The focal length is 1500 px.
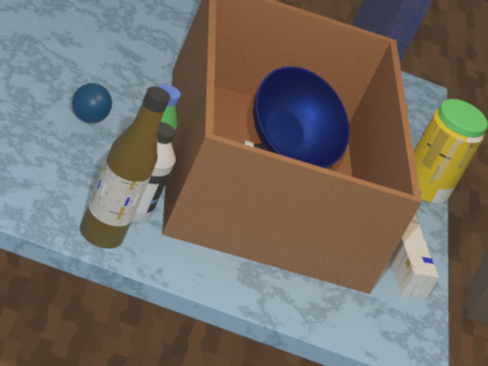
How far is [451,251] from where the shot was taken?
3.702 meters

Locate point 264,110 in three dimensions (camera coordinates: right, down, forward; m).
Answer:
(0.029, -0.104, 2.143)

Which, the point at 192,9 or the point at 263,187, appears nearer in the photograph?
the point at 263,187

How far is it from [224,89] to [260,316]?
1.631 feet

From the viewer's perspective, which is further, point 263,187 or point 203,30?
point 203,30

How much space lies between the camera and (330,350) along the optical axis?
6.340 ft

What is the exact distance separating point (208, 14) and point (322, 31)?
207 mm

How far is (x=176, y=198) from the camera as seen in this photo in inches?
77.16

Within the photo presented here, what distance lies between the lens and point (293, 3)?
4.388 m

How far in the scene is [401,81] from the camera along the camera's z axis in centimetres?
218.1

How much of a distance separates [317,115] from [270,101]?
0.076 metres

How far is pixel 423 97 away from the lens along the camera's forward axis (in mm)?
2521

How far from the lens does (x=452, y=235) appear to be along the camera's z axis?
3.759 metres

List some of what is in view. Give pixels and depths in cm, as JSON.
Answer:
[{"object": "ball", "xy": [91, 103], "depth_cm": 208.1}, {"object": "bowl", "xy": [300, 117], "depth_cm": 217.5}]

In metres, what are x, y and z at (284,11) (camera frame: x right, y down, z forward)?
(0.061, -0.256, 2.230)

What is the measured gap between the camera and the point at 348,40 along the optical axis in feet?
7.419

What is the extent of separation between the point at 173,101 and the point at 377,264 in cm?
35.2
